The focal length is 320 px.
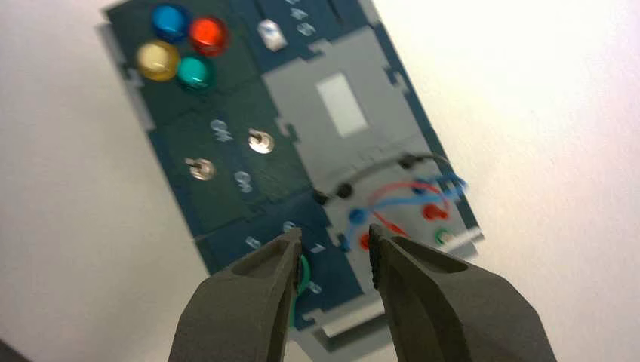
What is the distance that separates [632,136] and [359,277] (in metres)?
0.339

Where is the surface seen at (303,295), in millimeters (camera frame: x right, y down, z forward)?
(-9, 92, 262)

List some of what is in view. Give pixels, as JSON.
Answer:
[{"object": "pale window", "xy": [343, 104]}]

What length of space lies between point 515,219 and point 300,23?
11.64 inches

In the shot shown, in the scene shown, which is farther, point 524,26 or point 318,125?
point 524,26

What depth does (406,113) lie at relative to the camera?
261mm

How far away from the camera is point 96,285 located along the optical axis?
35.3cm

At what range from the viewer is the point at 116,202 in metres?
0.353

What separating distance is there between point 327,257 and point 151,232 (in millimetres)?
211

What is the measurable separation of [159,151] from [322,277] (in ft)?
0.559

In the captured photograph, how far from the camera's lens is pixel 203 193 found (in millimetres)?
265

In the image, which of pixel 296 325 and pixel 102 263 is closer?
pixel 296 325

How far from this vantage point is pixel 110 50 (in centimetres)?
26.8

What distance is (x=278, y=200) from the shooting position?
0.862 ft

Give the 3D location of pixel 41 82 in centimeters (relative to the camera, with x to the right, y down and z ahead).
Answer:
(-30.6, -11.3, 35.7)

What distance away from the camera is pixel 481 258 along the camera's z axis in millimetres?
344

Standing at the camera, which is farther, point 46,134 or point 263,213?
point 46,134

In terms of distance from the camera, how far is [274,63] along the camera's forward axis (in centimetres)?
26.4
